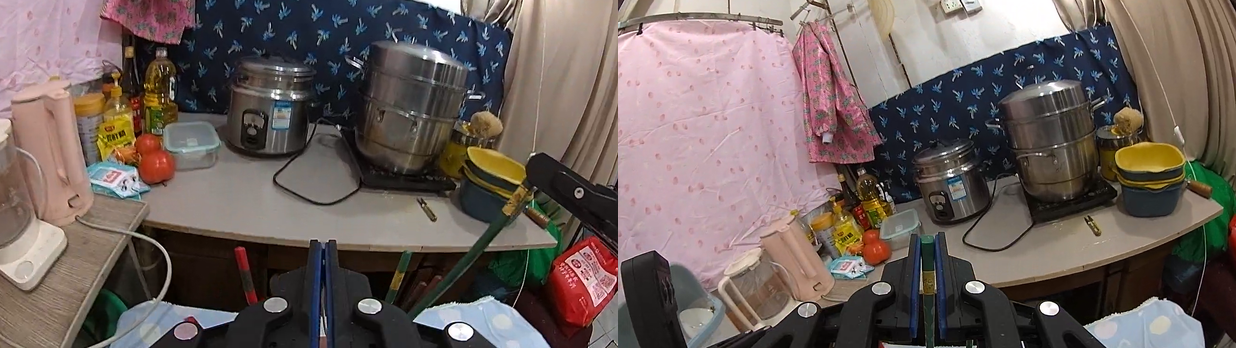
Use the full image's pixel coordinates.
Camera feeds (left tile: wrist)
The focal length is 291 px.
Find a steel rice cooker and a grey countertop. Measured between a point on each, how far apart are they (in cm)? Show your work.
Steel rice cooker: pixel (271, 114), depth ≈ 73.3 cm
Grey countertop: pixel (237, 203), depth ≈ 60.7 cm
Gap across the image ≈ 22.2 cm
Depth gap = 73.3 - 60.7 = 12.6 cm
Straight-line distance = √(gap across the image² + depth gap²) = √(22.2² + 12.6²) = 25.5 cm
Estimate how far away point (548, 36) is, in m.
0.737
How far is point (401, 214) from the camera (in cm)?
66.6
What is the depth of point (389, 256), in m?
0.728
